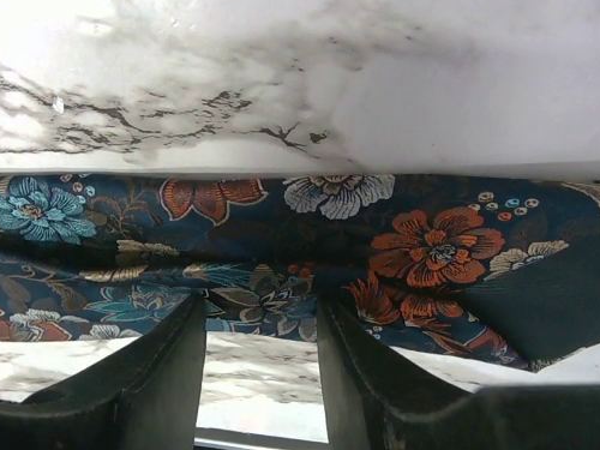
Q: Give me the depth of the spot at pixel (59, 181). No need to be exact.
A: roughly 12 centimetres
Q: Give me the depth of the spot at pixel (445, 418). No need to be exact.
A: roughly 4 centimetres
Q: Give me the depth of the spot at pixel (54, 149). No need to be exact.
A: roughly 12 centimetres
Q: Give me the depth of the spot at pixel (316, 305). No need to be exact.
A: roughly 14 centimetres
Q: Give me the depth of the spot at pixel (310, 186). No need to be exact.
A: roughly 11 centimetres
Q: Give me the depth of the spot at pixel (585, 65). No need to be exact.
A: roughly 9 centimetres
